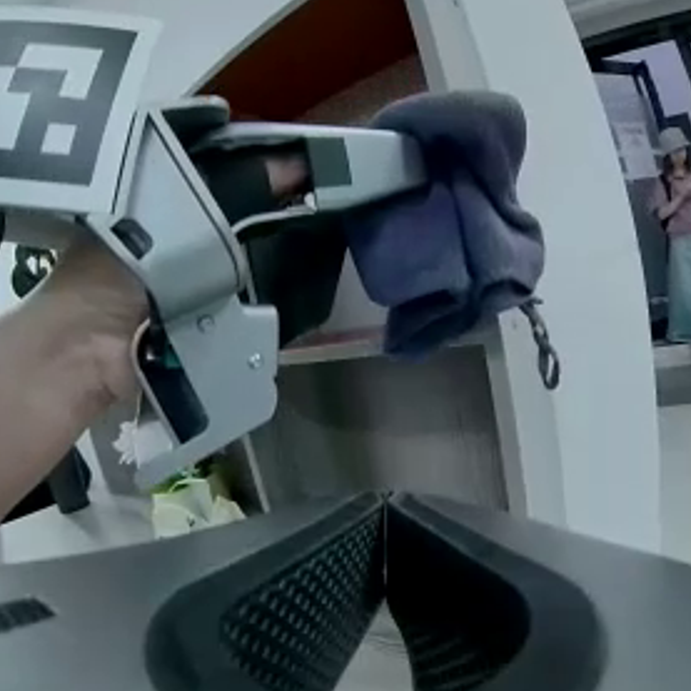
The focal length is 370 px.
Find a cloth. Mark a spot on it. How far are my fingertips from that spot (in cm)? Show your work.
Where the fingertips would meet: pixel (368, 490), depth ≈ 10.7 cm
Cloth: pixel (447, 255), depth ≈ 17.7 cm
Forward = object depth - fingertip depth = 17.7 - 10.7 = 7.0 cm
Right of the fingertips ≈ 3.4 cm
Down from the fingertips ≈ -8.1 cm
Total distance = √(forward² + right² + down²) = √(7.0² + 3.4² + (-8.1)²) = 11.2 cm
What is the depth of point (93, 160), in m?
0.080
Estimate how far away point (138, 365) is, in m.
0.115
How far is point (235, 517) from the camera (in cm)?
43.7
